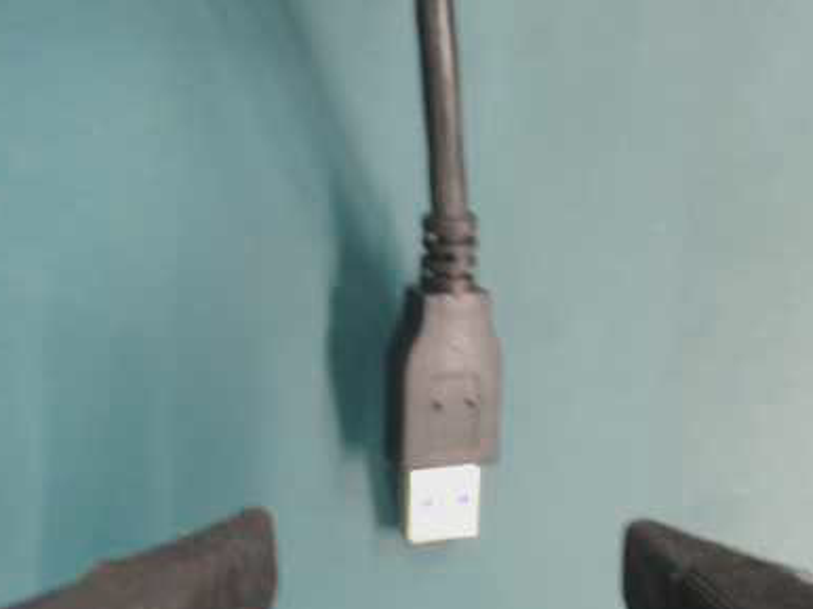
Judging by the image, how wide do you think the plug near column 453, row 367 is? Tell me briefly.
The plug near column 453, row 367 is approximately 1.4 centimetres in width.

